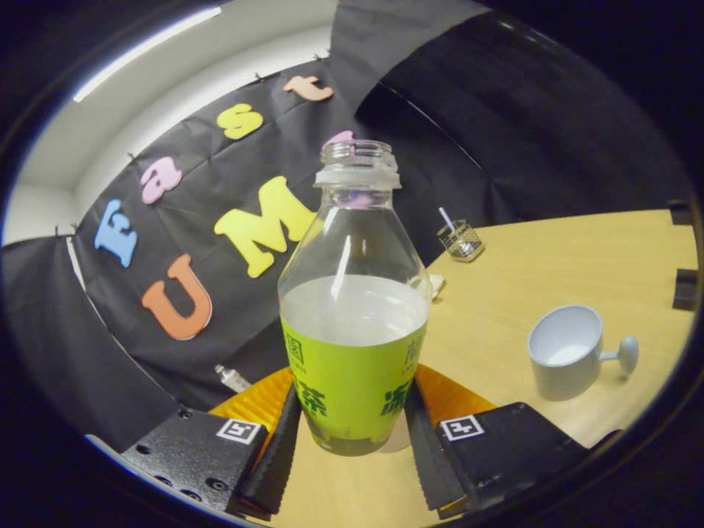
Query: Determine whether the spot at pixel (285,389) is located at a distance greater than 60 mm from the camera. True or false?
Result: True
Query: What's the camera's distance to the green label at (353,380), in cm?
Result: 8.1 cm.
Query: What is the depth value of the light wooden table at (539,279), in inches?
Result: Close to 13.1 in.
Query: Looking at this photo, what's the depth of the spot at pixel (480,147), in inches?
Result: Around 31.5 in.
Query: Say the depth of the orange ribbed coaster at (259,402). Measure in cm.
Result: 8.9 cm.
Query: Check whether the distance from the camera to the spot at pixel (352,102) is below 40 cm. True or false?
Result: False
